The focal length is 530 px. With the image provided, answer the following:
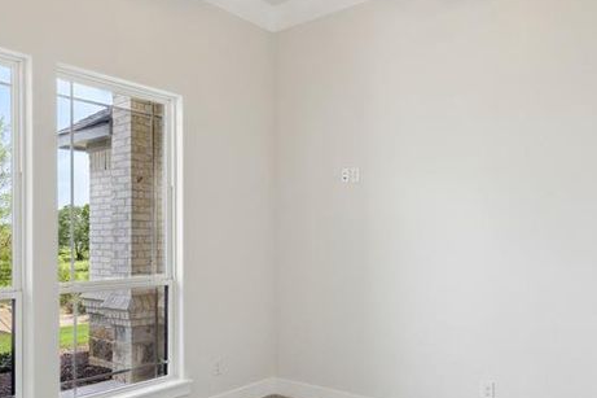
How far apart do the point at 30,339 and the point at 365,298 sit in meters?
2.11

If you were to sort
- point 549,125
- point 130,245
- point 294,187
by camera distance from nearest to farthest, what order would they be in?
point 549,125, point 130,245, point 294,187

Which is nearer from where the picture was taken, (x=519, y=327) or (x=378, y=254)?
(x=519, y=327)

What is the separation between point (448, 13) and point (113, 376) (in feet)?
10.4

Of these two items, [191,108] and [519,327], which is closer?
[519,327]

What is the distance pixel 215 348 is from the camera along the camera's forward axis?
3833mm

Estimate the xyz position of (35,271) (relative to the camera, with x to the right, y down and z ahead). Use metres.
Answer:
(-1.42, 0.41, 2.96)

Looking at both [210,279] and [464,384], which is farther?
[210,279]

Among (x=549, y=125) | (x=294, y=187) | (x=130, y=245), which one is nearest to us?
(x=549, y=125)

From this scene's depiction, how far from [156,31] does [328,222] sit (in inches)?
69.5

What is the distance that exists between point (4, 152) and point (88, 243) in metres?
0.68

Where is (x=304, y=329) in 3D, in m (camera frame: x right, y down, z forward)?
(0.06, 1.04, 4.10)

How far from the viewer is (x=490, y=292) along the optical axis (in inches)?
123

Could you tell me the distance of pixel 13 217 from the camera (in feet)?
9.76

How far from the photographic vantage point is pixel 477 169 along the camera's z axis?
3245 mm

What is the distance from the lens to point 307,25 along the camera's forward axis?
423cm

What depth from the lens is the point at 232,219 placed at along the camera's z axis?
13.3ft

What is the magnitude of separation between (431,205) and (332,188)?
33.7 inches

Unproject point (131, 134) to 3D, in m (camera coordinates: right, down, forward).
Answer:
(-1.08, -0.41, 3.57)

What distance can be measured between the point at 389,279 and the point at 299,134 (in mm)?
1395

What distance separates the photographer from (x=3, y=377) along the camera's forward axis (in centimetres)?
289

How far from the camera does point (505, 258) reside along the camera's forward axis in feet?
10.1

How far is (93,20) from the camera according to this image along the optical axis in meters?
3.29
